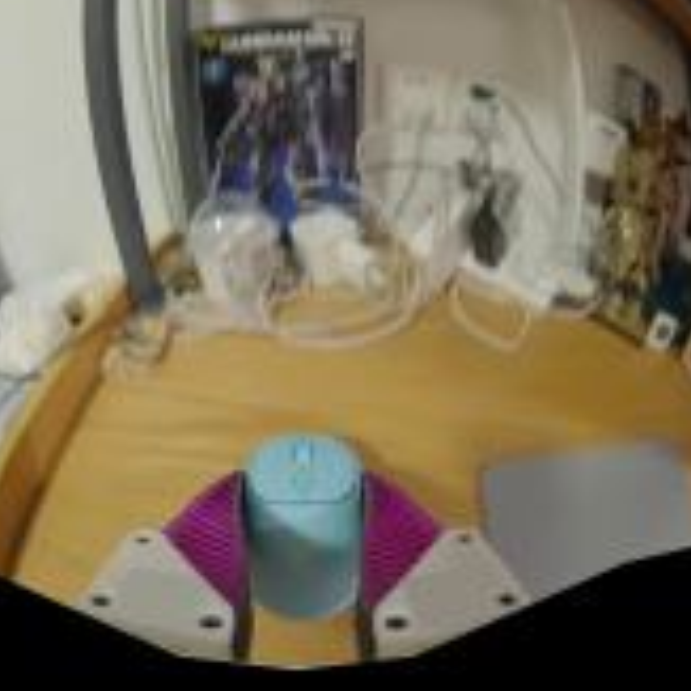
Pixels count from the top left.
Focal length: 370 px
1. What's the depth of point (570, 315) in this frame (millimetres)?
402 mm
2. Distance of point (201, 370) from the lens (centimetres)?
31.1 cm
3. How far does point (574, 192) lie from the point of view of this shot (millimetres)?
394 mm
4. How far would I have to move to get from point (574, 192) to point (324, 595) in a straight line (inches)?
20.3 in
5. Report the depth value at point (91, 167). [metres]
0.453 m
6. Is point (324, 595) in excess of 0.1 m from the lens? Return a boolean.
True
